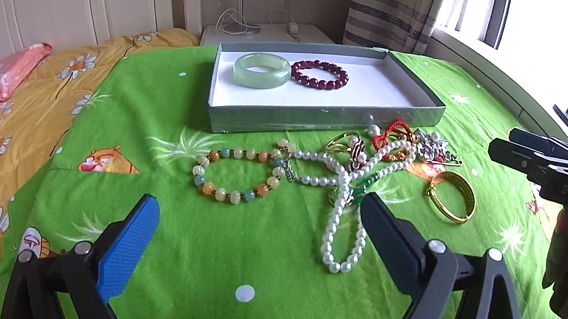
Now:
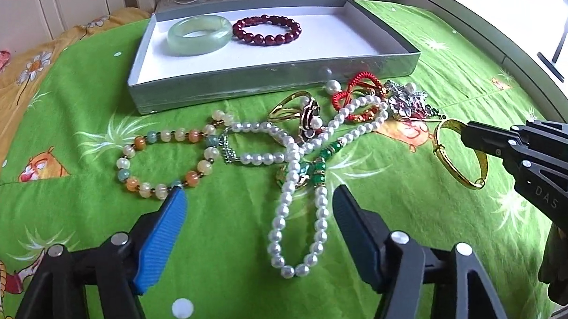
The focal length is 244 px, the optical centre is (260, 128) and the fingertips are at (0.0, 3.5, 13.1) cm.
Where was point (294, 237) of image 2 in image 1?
[340, 242]
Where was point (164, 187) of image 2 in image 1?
[239, 194]
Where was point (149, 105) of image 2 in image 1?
[221, 125]
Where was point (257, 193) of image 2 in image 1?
[313, 207]
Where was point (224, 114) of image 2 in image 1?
[288, 142]
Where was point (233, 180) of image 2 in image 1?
[294, 195]
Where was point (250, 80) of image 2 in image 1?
[308, 117]
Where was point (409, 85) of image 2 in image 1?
[434, 134]
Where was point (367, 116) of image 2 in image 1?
[399, 156]
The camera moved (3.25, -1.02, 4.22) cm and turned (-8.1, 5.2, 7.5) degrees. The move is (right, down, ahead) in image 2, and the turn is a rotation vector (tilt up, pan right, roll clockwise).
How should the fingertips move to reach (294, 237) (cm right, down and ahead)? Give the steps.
In image 1: (340, 242)
Lens distortion: too large to triangulate
Depth by eye: about 13.0 cm
Right of the camera: about 2.0 cm
Down from the camera: about 6.3 cm
Offset = (right, down, depth) - fingertips = (2.0, 6.3, 13.0) - (0.0, 3.5, 13.1) = (2.0, 2.8, -0.1) cm
Would closing now pinch that exact spot? no
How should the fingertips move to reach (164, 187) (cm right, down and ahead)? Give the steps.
In image 1: (239, 194)
Lens distortion: too large to triangulate
Depth by eye: about 14.3 cm
Right of the camera: about -6.0 cm
Down from the camera: about 3.7 cm
Offset = (right, down, depth) - fingertips = (-6.0, 3.7, 14.3) - (0.0, 3.5, 13.1) = (-6.0, 0.2, 1.2) cm
Would closing now pinch that exact spot? no
